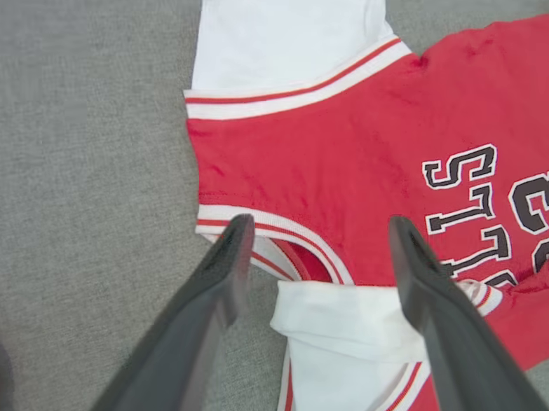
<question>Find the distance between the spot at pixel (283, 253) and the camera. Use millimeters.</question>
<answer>200 mm</answer>
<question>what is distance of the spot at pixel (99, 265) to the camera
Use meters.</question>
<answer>0.200 m</answer>
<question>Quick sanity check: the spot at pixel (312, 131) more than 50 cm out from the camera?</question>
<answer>no</answer>
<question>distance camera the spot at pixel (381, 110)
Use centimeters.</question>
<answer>23.5 cm</answer>
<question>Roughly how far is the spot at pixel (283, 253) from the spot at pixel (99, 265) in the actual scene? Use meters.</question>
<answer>0.103 m</answer>
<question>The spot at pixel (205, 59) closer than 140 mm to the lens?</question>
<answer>no</answer>
